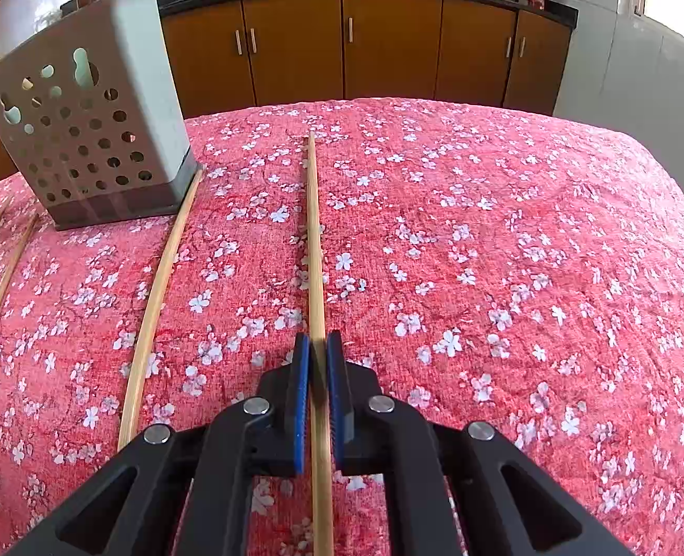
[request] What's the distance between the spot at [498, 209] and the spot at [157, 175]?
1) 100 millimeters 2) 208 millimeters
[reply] 2
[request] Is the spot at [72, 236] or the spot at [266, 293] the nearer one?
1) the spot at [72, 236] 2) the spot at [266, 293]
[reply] 2
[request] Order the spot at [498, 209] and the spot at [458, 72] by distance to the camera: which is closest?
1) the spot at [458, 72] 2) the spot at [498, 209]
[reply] 2
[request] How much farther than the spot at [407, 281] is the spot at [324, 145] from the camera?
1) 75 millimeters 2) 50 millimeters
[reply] 1
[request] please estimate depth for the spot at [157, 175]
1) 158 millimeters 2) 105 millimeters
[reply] 1
